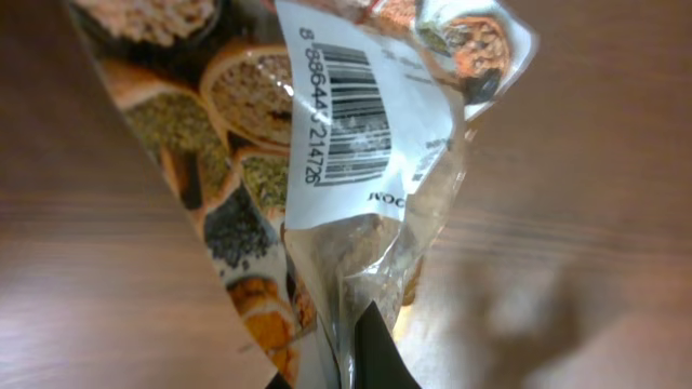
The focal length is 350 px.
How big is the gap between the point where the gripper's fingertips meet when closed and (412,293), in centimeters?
23.1

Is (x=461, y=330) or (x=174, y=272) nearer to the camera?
(x=174, y=272)

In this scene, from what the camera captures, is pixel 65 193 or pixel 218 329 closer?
pixel 65 193

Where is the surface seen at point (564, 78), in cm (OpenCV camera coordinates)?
(18.9, -10.1, 30.1)

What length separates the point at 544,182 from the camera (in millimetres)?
318

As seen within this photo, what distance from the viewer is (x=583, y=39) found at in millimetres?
297

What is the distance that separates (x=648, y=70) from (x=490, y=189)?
18.4cm

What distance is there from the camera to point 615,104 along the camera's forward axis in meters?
0.316

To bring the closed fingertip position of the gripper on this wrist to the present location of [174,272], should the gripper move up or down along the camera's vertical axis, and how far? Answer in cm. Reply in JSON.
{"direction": "down", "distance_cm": 2.6}

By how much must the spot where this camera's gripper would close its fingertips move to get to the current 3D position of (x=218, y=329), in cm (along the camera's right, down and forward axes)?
(-10.3, 7.5, 18.9)

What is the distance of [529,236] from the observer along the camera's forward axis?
1.070 feet

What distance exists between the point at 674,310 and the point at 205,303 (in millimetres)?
485

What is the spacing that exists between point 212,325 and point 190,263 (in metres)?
0.056

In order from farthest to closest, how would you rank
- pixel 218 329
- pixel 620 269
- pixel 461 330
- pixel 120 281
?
pixel 620 269, pixel 461 330, pixel 218 329, pixel 120 281

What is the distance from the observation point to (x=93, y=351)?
0.880 feet

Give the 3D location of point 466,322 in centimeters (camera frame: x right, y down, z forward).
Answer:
(11.4, 12.1, 33.2)

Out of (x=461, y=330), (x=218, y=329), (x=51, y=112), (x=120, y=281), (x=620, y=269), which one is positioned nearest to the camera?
(x=51, y=112)

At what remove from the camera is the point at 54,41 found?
0.224 meters

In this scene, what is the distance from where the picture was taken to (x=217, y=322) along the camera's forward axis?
28.3 cm

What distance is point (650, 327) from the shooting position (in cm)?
38.1

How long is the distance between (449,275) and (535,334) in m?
0.125

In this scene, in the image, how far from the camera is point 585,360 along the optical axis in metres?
0.372

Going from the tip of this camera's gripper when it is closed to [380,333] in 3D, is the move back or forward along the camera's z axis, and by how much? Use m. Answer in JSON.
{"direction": "back", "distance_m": 0.022}

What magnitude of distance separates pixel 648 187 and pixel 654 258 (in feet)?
0.264

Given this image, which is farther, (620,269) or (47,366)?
(620,269)

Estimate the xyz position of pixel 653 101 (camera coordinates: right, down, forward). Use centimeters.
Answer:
(28.6, -8.8, 32.3)

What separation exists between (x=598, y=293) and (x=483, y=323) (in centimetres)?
13.1
